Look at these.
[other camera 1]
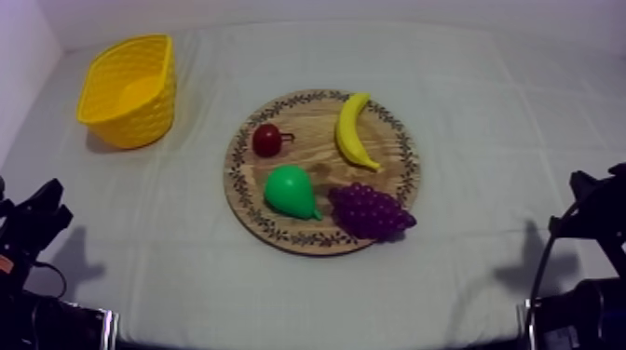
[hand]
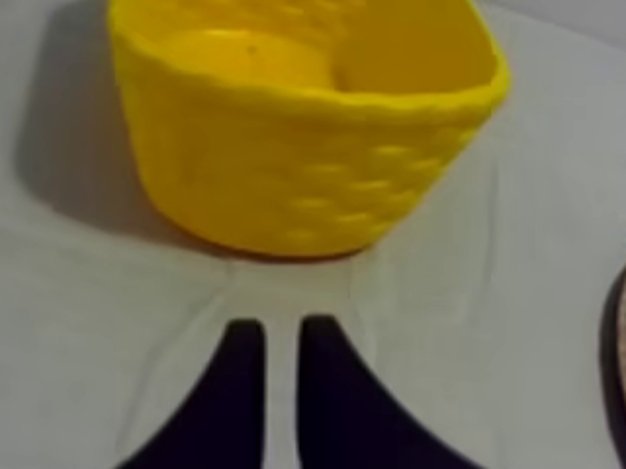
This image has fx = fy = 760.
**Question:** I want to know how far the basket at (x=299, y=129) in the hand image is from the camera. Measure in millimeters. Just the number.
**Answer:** 314

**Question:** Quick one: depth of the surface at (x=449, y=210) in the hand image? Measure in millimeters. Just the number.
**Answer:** 464

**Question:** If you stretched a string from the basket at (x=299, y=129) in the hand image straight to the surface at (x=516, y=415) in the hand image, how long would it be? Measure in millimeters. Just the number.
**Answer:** 177

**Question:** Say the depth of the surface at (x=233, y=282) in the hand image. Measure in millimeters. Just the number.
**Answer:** 377

